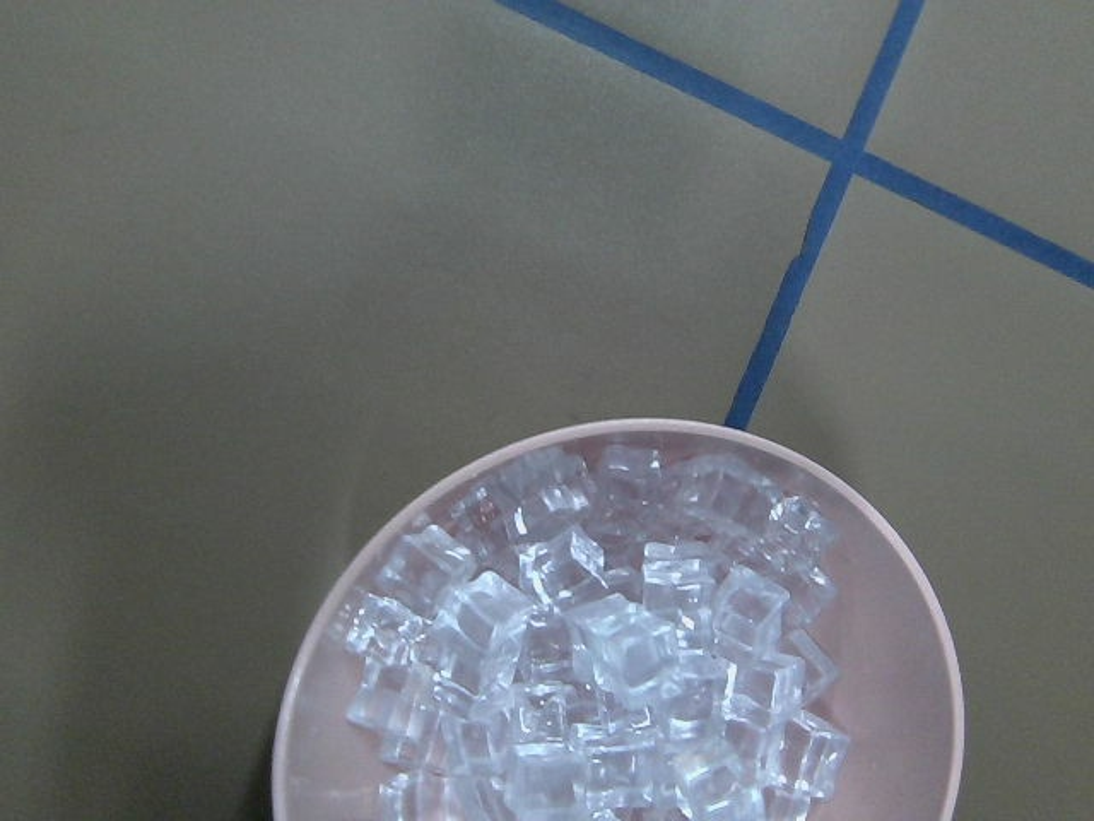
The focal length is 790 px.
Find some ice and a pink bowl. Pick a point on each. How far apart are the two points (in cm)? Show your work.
Ice: at (428, 560), depth ~ 25.3 cm
Pink bowl: at (894, 700), depth ~ 26.1 cm
Offset in the image plane ~ 16.0 cm
Depth offset = 26.1 - 25.3 = 0.8 cm
Straight-line distance = sqrt(offset in the image plane**2 + depth offset**2) = sqrt(16.0**2 + 0.8**2) = 16.0 cm
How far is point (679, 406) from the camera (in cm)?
32.1
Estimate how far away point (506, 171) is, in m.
0.30
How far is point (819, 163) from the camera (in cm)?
31.9
